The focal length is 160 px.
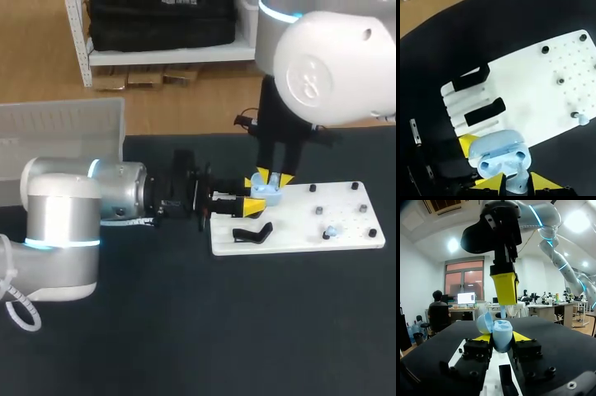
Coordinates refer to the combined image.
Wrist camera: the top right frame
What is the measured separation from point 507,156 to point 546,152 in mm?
143

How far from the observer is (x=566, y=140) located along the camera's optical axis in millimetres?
236

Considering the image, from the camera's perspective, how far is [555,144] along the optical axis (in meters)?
0.238

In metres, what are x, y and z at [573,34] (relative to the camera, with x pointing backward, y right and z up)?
(-0.248, 0.135, 0.126)

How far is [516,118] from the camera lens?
0.814ft

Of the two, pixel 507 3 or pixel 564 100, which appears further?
pixel 507 3

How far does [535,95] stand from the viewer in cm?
24.7

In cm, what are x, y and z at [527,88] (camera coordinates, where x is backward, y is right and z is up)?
(-25.0, 4.8, 1.6)

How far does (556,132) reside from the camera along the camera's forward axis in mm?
235

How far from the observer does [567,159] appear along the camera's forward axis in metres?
0.232

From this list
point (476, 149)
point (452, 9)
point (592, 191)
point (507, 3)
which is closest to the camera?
point (476, 149)

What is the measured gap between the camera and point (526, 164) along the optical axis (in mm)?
118

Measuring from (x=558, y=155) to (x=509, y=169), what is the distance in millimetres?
153

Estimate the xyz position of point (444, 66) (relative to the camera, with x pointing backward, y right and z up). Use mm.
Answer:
(-286, -104, 64)

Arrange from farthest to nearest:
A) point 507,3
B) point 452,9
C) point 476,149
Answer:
point 452,9 > point 507,3 > point 476,149

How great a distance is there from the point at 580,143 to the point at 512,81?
15.9 centimetres

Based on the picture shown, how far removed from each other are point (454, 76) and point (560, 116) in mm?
200

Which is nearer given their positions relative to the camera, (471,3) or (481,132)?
(481,132)

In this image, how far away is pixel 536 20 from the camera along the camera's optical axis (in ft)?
0.876

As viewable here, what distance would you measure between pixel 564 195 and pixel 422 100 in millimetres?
294

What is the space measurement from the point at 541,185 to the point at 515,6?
12.29 inches

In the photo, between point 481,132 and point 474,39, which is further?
point 474,39

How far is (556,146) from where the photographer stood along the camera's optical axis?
0.237 metres
